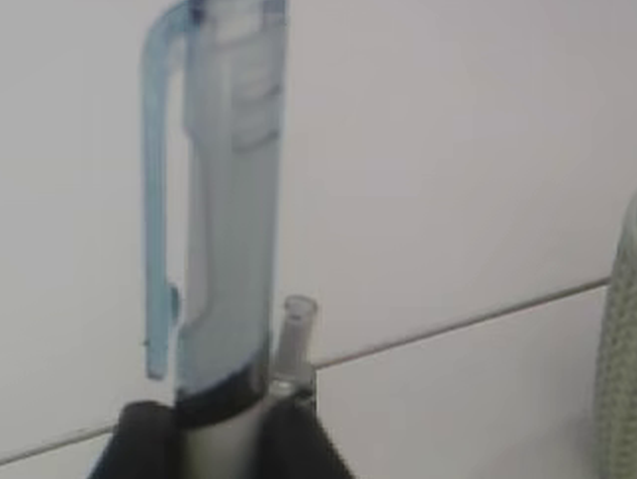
Query: how far is the point at x=596, y=327 from the point at x=404, y=384 in real life
Write numbers in words.
Result: eight centimetres
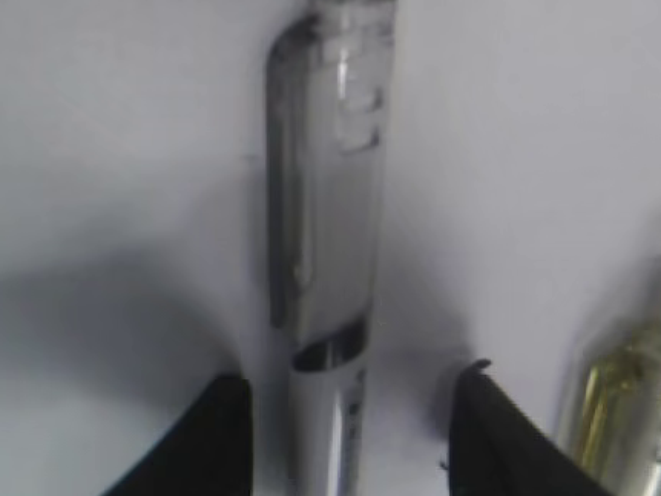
Query: how far is the point at x=258, y=83 from the point at x=312, y=122 in real life
Write numbers in words.
Result: one centimetre
